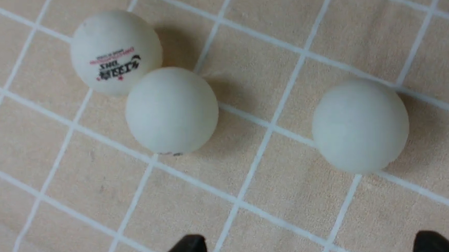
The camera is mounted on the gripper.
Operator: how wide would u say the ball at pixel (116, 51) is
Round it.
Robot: around 4 centimetres
